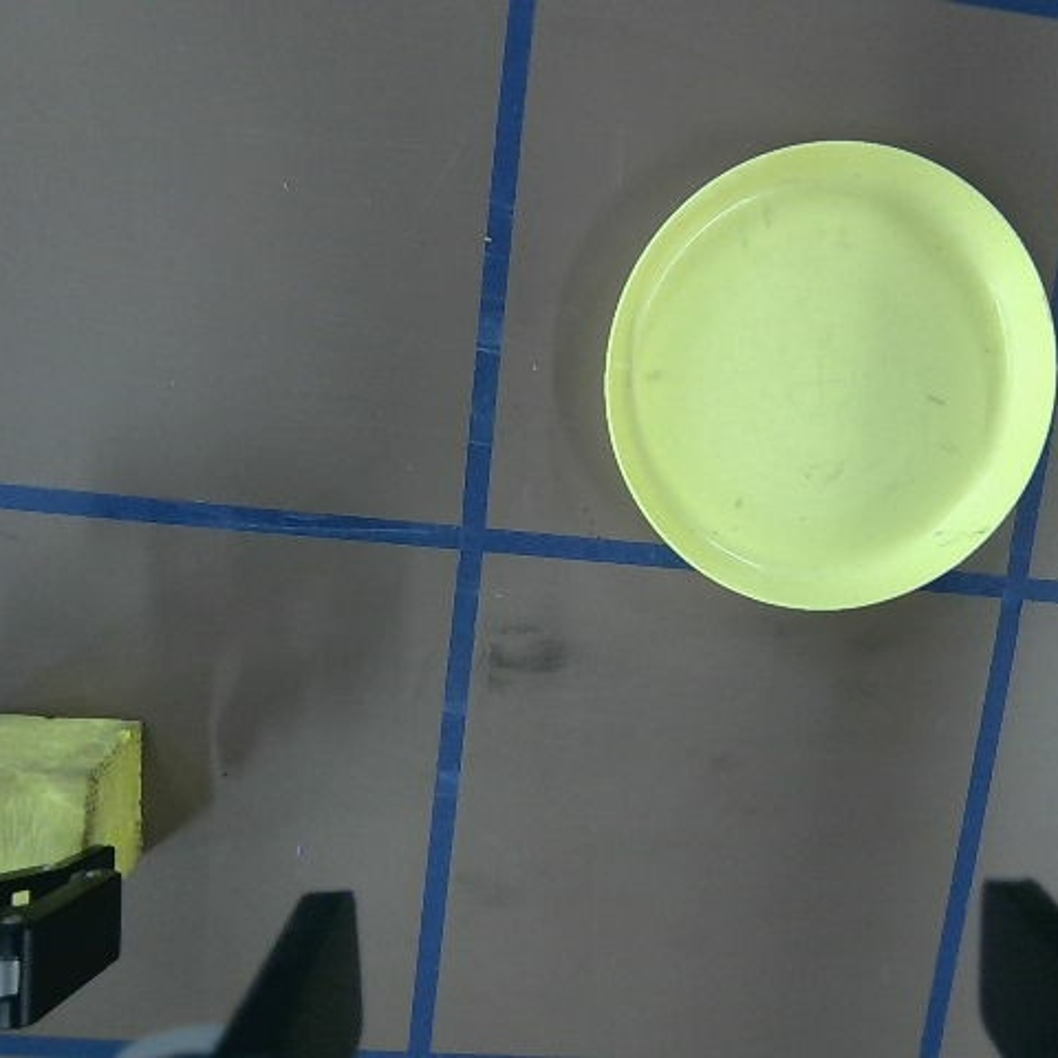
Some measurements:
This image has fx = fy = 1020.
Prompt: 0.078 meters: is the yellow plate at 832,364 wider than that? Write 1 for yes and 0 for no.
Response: 1

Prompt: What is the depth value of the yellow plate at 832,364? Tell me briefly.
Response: Estimated at 0.420 meters.

